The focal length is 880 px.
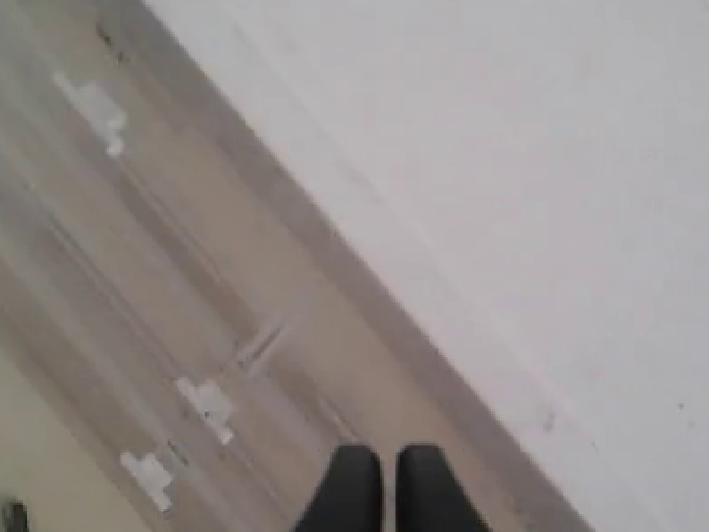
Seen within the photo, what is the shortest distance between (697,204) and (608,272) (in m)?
0.059

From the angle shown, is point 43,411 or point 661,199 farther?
point 43,411

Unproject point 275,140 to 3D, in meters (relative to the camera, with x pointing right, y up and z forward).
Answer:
(-0.021, 0.034, 0.238)

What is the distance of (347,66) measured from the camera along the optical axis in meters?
0.262

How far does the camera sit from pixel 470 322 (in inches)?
9.43

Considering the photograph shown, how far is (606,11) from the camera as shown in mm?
336

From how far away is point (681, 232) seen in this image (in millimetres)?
296

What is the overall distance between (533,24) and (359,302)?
0.135 m

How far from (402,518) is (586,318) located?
17.3cm

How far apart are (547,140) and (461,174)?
0.042 metres

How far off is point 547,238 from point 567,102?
0.197ft

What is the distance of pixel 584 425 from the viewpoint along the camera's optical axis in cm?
24.0

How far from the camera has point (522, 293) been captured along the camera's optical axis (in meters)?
0.254

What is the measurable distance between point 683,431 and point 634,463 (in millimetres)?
23

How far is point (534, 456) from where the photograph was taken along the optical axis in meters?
0.227

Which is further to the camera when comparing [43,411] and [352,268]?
[43,411]

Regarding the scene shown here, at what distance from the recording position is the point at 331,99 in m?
0.254

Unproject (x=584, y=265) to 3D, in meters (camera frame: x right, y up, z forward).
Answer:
(0.071, 0.000, 0.270)

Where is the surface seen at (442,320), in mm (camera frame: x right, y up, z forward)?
(24, -15, 236)

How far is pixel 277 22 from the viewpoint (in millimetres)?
257

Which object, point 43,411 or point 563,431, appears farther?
point 43,411
